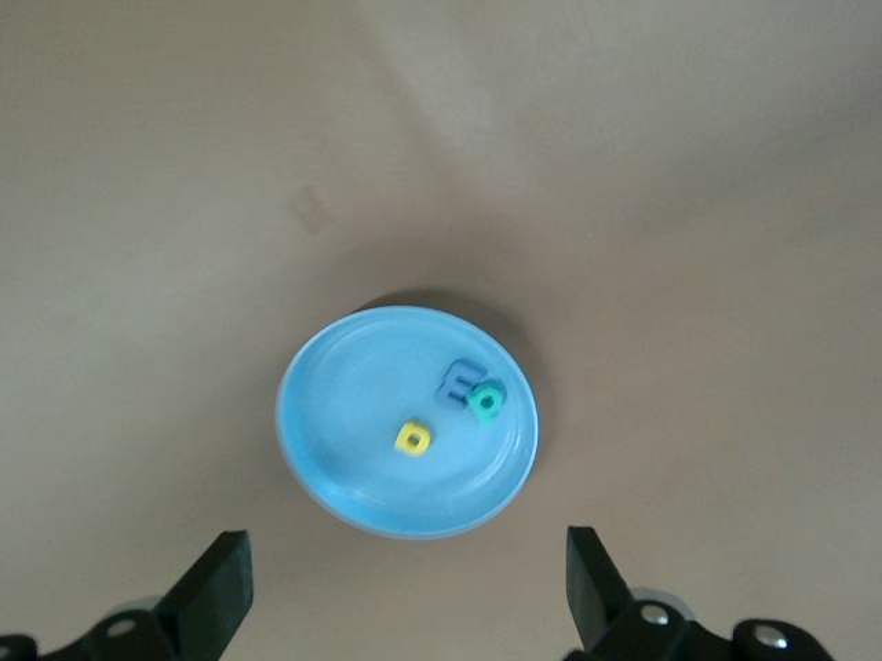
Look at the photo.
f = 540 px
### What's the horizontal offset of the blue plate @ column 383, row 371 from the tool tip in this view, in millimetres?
37 mm to the left.

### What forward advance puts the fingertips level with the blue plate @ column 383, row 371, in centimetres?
Approximately 24.5 cm.

